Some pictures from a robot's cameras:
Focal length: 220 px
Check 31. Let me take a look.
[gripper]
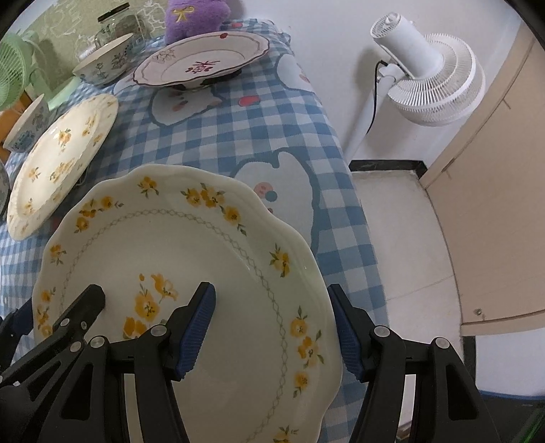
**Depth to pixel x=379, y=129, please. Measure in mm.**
~768 millimeters

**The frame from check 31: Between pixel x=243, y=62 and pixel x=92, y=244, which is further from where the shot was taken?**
pixel x=243, y=62

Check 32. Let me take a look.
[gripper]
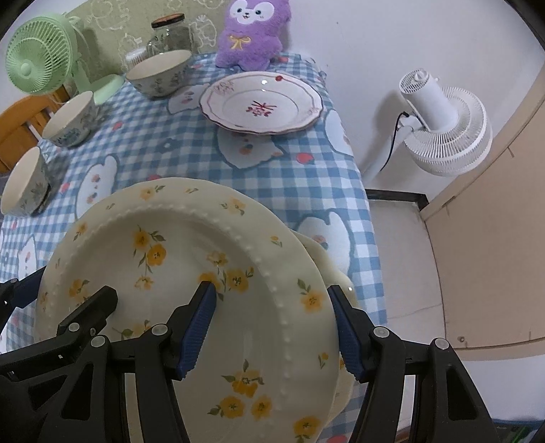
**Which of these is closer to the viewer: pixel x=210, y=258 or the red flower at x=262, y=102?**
pixel x=210, y=258

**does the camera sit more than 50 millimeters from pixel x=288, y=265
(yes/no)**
yes

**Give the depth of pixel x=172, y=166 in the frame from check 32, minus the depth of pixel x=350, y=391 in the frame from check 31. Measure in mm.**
156 millimeters

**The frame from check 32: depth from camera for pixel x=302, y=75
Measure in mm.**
~376 millimeters

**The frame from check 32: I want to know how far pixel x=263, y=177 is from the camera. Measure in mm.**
~254 millimeters

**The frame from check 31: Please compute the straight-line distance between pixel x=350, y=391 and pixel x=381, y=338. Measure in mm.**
~72 millimeters

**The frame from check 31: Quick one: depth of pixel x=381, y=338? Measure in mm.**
~66 millimeters

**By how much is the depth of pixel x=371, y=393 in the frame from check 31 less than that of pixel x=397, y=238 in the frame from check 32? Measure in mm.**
1006 millimeters

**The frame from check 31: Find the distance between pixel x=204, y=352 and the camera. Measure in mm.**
~106 millimeters

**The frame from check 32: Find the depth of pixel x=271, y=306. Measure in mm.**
~97 millimeters

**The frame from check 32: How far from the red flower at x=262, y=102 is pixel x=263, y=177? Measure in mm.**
~150 millimeters

